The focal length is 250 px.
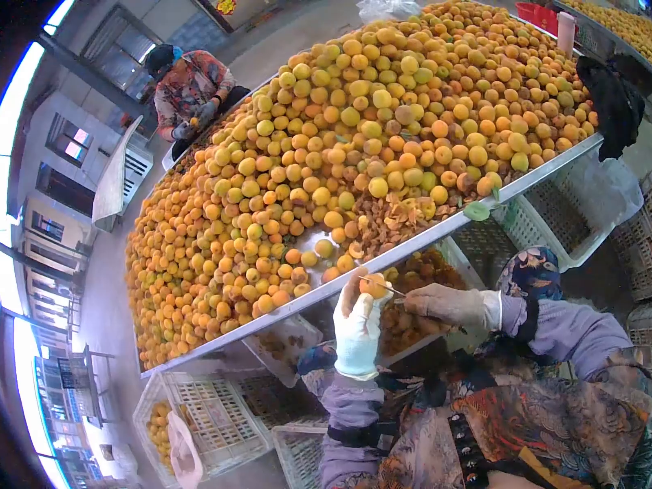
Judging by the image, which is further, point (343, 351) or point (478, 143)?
point (478, 143)

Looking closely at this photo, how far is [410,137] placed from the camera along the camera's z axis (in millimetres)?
505

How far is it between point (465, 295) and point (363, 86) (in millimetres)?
498

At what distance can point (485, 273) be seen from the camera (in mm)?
740

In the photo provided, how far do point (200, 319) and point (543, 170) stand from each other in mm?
928

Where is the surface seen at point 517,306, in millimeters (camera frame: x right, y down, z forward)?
(265, 86, 266)

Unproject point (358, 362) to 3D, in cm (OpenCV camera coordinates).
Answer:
(4.4, 17.1, 33.1)

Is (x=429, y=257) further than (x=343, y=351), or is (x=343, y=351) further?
(x=429, y=257)

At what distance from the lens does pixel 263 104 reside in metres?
0.593

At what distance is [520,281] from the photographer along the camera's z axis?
0.330 meters

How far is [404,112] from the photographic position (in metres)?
0.466

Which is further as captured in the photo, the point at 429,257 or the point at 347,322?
the point at 429,257

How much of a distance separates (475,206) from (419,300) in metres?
0.219

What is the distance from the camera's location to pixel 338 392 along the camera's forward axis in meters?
0.323

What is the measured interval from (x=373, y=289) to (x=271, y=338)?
80.7 cm

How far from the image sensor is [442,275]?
26.84 inches

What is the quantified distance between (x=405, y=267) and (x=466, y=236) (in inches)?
11.08

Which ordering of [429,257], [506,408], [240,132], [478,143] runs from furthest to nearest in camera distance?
[429,257], [240,132], [478,143], [506,408]

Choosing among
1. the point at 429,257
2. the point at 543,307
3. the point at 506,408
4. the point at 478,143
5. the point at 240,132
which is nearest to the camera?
the point at 506,408

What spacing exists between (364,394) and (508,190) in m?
0.444

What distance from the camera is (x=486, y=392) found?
252mm

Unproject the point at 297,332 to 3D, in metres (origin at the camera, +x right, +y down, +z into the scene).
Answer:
(-0.119, 0.352, 0.966)

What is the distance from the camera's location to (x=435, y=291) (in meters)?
0.329
